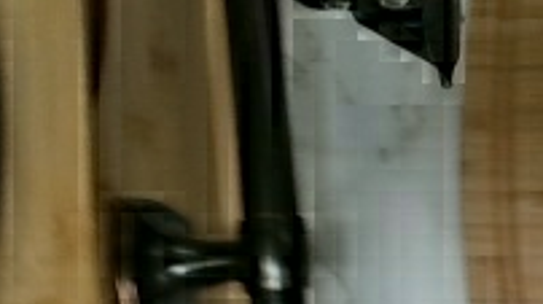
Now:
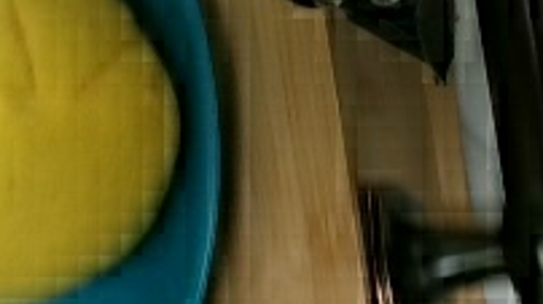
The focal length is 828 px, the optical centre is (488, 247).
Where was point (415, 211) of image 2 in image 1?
[177, 224]
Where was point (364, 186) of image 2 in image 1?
[119, 199]
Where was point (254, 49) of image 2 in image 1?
[29, 86]
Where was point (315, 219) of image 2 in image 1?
[65, 220]
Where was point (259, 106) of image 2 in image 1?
[29, 130]
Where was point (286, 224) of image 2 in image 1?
[42, 223]
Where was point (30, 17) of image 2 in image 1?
out of view
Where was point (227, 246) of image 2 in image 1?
out of view
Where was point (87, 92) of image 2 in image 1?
out of view
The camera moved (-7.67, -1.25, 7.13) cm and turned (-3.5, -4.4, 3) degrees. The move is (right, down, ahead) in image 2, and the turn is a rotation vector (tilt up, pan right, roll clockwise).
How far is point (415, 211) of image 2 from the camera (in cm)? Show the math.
Match in image 1: (177, 224)
Lens distortion: small
With the camera's turn undone = (177, 224) rotated by (3.5, 4.4, -3) degrees = (245, 189)
Shift in x = 245 - 415 = -170 px
Pixels from centre = 245 - 488 = -243 px
Depth = (focal length · move right - pixels from centre · move ahead) / shift = (828 · (-7.67) - (-243) · 7.13) / (-170) = (-6350.76 - (-1732.59)) / (-170) = -4618.17 / (-170) = 27.2 cm
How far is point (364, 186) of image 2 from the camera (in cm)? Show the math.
Match in image 1: (119, 199)
Lens distortion: small
With the camera's turn undone = (119, 199) rotated by (3.5, 4.4, -3) degrees = (188, 168)
Shift in x = 188 - 364 = -176 px
Pixels from centre = 188 - 488 = -300 px
Depth = (focal length · move right - pixels from centre · move ahead) / shift = (828 · (-7.67) - (-300) · 7.13) / (-176) = (-6350.76 - (-2139)) / (-176) = -4211.76 / (-176) = 23.9 cm
